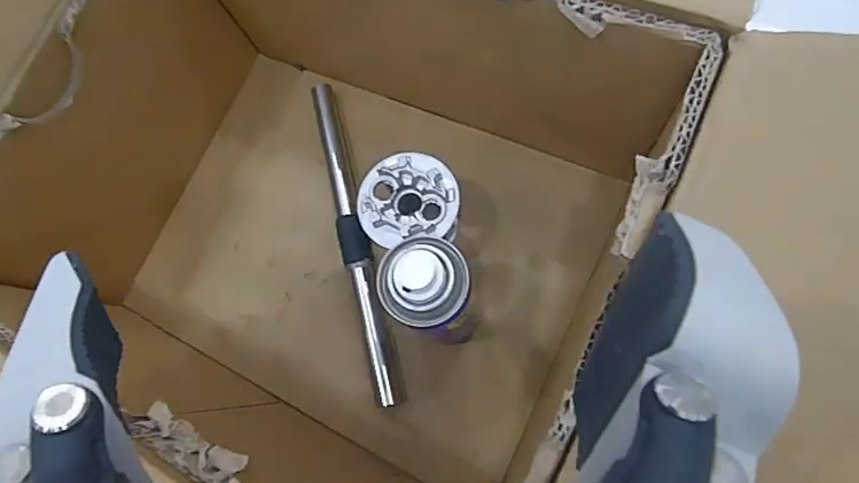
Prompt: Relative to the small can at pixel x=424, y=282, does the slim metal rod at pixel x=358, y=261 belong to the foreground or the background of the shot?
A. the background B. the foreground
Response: A

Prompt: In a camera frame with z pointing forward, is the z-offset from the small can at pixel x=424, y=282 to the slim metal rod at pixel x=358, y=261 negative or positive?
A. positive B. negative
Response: A

